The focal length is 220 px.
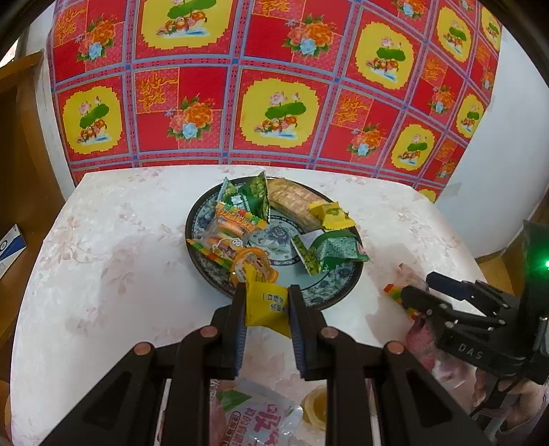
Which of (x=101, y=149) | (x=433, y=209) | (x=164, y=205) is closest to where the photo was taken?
(x=164, y=205)

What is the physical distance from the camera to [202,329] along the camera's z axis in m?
0.075

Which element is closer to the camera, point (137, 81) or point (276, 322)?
point (276, 322)

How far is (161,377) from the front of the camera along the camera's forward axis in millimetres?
57

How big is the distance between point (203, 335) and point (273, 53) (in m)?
0.311

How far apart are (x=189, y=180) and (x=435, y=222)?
1.339 feet

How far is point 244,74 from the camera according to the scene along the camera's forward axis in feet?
0.797

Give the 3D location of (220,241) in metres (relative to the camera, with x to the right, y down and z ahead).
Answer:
(-0.044, 0.015, 0.174)

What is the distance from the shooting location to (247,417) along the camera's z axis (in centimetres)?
8.0

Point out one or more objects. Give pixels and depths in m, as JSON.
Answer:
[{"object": "snack-filled plate", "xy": [341, 292], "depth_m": 0.172}, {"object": "yellow packet", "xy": [266, 302], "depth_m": 0.108}]

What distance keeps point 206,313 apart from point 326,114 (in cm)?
31.4

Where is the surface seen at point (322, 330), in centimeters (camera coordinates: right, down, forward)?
(1.9, 4.2, 7.8)

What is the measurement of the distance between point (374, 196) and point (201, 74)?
0.315 m

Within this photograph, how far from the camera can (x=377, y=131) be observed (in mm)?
338

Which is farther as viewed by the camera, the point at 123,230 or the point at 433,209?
the point at 433,209

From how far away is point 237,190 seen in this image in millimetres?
219

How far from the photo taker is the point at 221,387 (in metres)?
0.091

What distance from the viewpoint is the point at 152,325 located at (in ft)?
0.440
